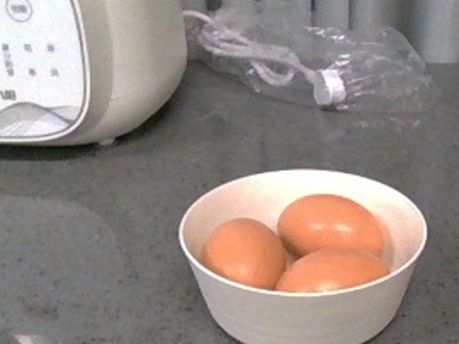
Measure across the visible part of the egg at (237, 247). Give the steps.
Actual size ≈ 4.1 cm
Edges: (209, 233), (282, 270)
Size in the image = √((282 − 209)² + (270 − 233)²) = 82 px
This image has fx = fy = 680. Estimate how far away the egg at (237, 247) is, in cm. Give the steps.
Depth = focal length × actual size / size in the image = 680 × 4.1 / 82 = 34.0 cm
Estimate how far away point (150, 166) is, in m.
0.49
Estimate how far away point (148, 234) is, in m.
0.41
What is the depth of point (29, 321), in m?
0.34
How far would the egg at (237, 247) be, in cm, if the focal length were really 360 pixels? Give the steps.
Depth = focal length × actual size / size in the image = 360 × 4.1 / 82 = 18.0 cm
